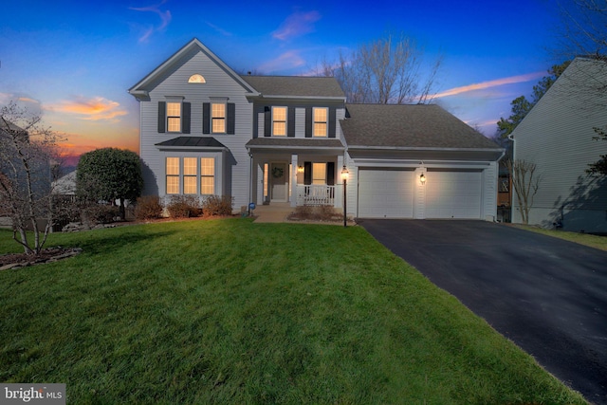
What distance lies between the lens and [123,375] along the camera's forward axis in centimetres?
262

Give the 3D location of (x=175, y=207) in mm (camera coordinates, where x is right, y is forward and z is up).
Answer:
(-5222, 11883, -194)

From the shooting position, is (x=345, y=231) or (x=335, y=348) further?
(x=345, y=231)

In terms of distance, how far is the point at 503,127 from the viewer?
33812 millimetres

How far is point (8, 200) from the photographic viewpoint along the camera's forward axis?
18.3 feet

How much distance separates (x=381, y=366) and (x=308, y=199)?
10465mm

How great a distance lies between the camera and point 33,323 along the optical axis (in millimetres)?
3348

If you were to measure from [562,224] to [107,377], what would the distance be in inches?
775

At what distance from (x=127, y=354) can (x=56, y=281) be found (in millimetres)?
2795

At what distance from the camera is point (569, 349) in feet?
10.7

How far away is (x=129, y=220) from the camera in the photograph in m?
11.9

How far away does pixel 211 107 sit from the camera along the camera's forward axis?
14.0 meters

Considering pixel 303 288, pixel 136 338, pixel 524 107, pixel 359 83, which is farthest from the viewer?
pixel 524 107

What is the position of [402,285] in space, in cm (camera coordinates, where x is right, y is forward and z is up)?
(168, 491, -140)

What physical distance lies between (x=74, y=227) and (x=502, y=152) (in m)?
17.4

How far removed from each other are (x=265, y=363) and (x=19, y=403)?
2.08 metres

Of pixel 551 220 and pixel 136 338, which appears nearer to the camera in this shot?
pixel 136 338

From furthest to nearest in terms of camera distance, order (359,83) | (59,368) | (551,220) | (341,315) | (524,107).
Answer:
(524,107) → (359,83) → (551,220) → (341,315) → (59,368)

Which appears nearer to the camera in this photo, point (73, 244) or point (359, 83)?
point (73, 244)

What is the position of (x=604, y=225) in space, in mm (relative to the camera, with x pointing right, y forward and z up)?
(13778, 13281, -1042)

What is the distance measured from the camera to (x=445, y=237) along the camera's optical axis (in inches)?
362

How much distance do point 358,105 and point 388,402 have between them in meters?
16.5

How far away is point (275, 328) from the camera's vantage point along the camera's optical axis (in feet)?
11.2
